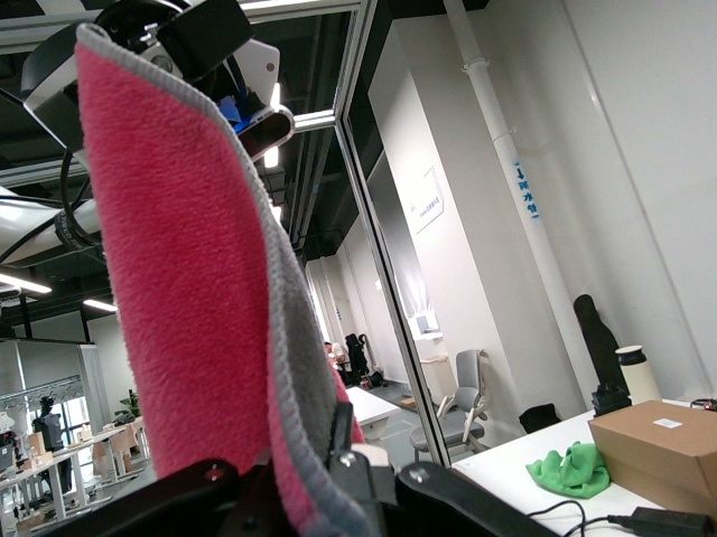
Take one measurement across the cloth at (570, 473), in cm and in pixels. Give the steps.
Actual span ≈ 14.1 cm
Opposite edges: (544, 487), (602, 458)
Span in pixels = √((602 − 544)² + (487 − 458)²) = 65 px
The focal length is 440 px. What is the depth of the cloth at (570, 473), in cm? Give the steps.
Depth = focal length × actual span ÷ span in pixels = 440 × 14.1 ÷ 65 = 95.4 cm
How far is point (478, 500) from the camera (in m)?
0.10
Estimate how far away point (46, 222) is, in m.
0.46
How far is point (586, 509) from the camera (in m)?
0.84
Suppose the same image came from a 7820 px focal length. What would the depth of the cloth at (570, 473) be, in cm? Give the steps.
Depth = focal length × actual span ÷ span in pixels = 7820 × 14.1 ÷ 65 = 1696.3 cm
